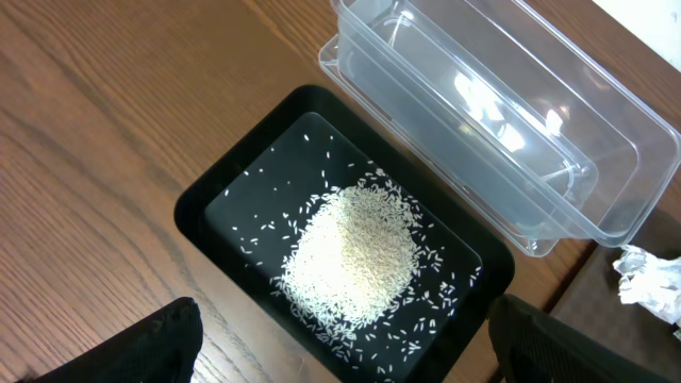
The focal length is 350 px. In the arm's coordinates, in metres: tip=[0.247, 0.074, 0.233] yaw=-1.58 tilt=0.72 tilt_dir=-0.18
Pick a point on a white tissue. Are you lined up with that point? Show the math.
White tissue: at (651, 275)
Where the gripper would land if it went straight down: (303, 290)
Gap right in the picture ≈ 0.348 m
Gap up in the picture ≈ 0.018 m
Picture right, in the arm's axes = (cos(yaw), sin(yaw)) = (cos(-1.58), sin(-1.58)) = (-0.009, -1.000)
Picture up, in the arm's axes = (-sin(yaw), cos(yaw)) = (1.000, -0.009)
Move = gap right · picture right + gap up · picture up = 0.348 · (-0.009, -1.000) + 0.018 · (1.000, -0.009) = (0.015, -0.348) m
New position = tip + move = (0.247, 0.074) + (0.015, -0.348) = (0.262, -0.274) m
Length of the move = √(0.015² + (-0.348)²) = 0.348 m
Lined up (within 0.02 m)? 0.348 ≥ 0.02, so no
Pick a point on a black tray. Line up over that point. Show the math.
Black tray: at (311, 115)
Where the gripper would land if it went straight down: (303, 290)
Gap right in the picture ≈ 0.000 m
Gap up in the picture ≈ 0.179 m
Picture right, in the arm's axes = (cos(yaw), sin(yaw)) = (cos(-1.58), sin(-1.58)) = (-0.009, -1.000)
Picture up, in the arm's axes = (-sin(yaw), cos(yaw)) = (1.000, -0.009)
Move = gap right · picture right + gap up · picture up = 0.000 · (-0.009, -1.000) + 0.179 · (1.000, -0.009) = (0.179, -0.002) m
New position = tip + move = (0.247, 0.074) + (0.179, -0.002) = (0.426, 0.072) m
Length of the move = √(0.179² + (-0.002)²) = 0.179 m
Lined up to begin with (within 0.02 m)? 0.179 ≥ 0.02, so no
